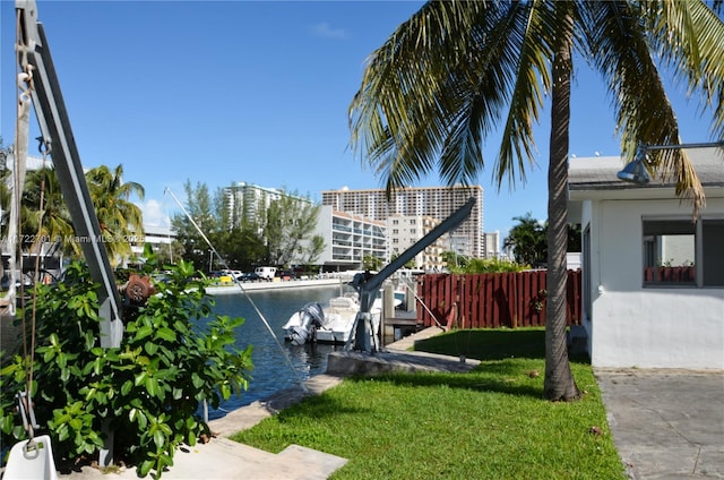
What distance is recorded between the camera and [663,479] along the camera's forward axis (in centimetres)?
505

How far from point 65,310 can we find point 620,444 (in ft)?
17.6

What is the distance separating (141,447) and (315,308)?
1722cm

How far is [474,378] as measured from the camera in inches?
356

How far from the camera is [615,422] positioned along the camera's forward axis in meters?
6.69

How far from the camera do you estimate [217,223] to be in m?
74.6

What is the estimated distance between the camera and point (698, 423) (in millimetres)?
6625

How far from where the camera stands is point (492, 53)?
7664 mm

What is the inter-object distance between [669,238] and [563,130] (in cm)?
780

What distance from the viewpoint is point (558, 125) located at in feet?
24.8

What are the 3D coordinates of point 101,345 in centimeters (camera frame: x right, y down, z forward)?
(-215, 87, 492)

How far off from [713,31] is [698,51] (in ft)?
2.64

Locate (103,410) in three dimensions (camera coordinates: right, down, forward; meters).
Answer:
(-2.07, 1.36, 4.77)

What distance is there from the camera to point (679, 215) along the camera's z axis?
977 cm

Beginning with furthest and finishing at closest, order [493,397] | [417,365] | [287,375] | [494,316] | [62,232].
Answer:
[62,232]
[494,316]
[287,375]
[417,365]
[493,397]

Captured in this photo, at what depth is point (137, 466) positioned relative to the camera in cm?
490

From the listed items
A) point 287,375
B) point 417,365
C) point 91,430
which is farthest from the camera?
point 287,375

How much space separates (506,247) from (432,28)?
63867mm

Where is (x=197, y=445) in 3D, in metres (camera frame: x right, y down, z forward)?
(-1.55, 1.93, 5.61)

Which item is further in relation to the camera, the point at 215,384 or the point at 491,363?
the point at 491,363

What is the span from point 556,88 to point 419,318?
13390mm

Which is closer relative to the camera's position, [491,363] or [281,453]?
[281,453]

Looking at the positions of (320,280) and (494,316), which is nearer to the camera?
(494,316)
